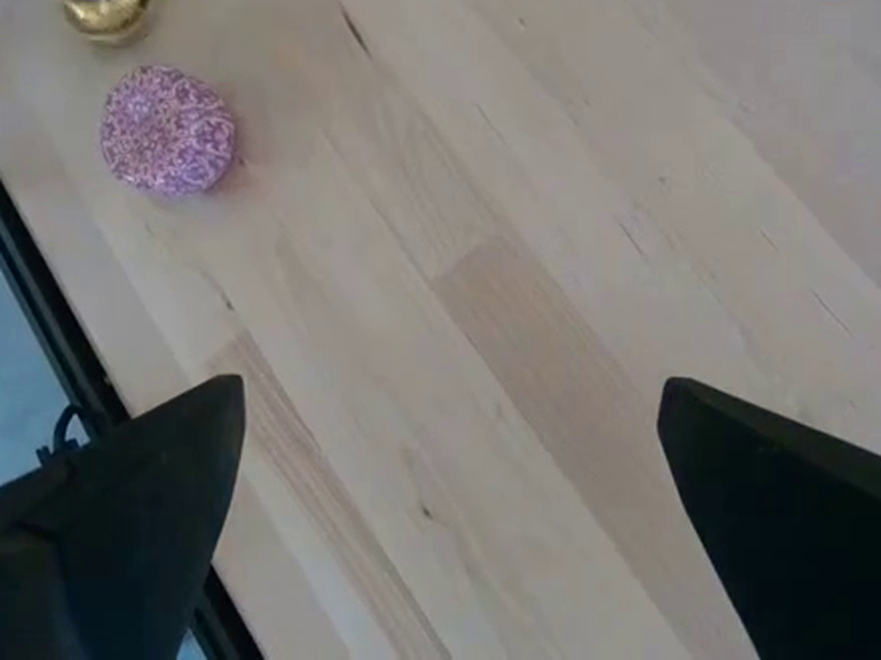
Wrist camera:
need width of the purple squat holder
[metres] Tell me briefly.

It's about 0.066m across.

Estimate how far from the lens the purple squat holder is. [metres] Tell me briefly.

I'd say 0.310m.

